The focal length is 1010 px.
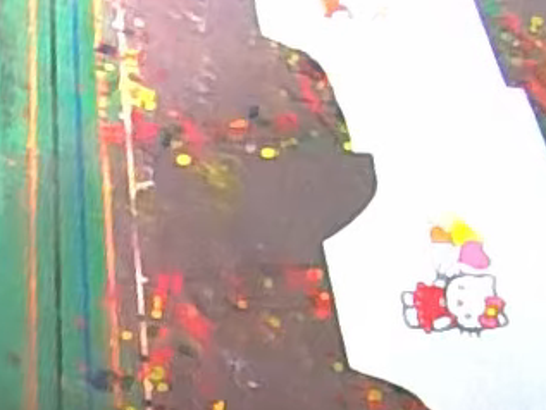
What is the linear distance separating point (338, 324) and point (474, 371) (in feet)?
0.28

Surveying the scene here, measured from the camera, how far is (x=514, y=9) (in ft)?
2.60

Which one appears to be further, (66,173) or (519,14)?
(519,14)

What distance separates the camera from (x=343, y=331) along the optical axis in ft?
2.00

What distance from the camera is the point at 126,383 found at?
588 mm

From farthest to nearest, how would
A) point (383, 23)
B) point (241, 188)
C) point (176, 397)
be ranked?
point (383, 23), point (241, 188), point (176, 397)

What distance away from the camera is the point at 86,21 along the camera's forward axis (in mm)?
774

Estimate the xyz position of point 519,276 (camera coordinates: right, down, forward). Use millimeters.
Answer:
(157, 45, 635)

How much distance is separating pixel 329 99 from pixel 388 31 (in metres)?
0.08

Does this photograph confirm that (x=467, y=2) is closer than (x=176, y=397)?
No

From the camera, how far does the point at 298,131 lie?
2.325 feet

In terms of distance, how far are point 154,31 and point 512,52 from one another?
0.27 metres

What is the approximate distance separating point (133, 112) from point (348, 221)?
17.4 cm

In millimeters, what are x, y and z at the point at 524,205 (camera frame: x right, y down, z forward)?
(169, 0, 672)

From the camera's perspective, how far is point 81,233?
660mm

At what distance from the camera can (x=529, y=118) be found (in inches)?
28.42

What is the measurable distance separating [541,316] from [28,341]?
1.017 feet

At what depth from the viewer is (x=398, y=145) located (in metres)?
0.70

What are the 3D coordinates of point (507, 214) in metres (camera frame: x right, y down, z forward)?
(0.156, 0.006, 0.666)

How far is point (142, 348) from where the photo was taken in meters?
0.60

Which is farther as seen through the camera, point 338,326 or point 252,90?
point 252,90

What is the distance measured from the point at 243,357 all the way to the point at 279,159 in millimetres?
156

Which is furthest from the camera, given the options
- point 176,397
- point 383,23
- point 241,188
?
point 383,23
